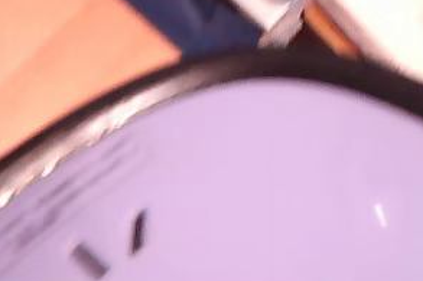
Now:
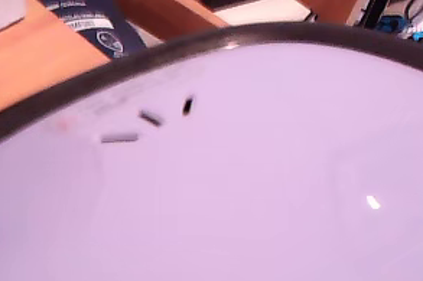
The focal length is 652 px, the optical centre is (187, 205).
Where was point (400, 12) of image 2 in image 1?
out of view
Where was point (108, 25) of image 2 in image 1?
out of view
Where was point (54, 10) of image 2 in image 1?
out of view
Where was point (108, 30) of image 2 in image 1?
out of view
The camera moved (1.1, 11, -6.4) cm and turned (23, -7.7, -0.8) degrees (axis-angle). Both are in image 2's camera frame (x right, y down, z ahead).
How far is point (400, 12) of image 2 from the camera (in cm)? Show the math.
In image 1: out of view, so can't triangulate
Estimated depth ≈ 123.5 cm
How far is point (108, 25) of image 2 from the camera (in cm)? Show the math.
In image 1: out of view, so can't triangulate
Estimated depth ≈ 69.5 cm
